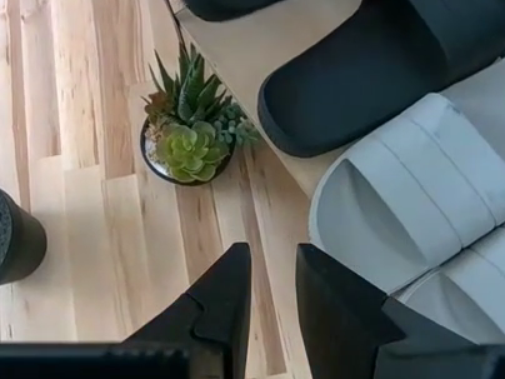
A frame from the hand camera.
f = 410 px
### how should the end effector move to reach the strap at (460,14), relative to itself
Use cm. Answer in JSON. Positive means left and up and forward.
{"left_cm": -13.8, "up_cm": 7.7, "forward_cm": 20.5}

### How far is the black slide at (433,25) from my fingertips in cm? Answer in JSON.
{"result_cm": 24.1}

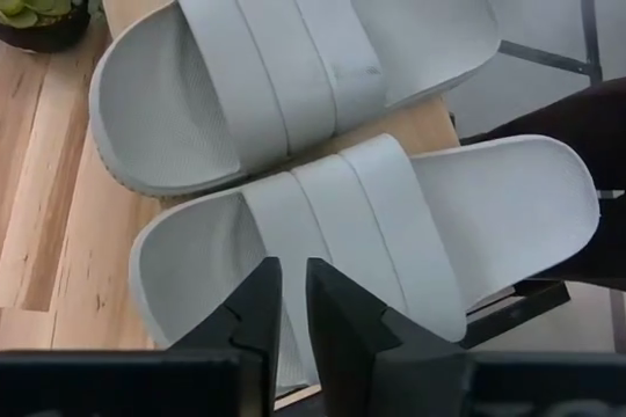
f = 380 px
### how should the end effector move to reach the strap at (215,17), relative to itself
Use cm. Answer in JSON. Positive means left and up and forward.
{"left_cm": 3.3, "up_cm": 8.0, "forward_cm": 9.0}

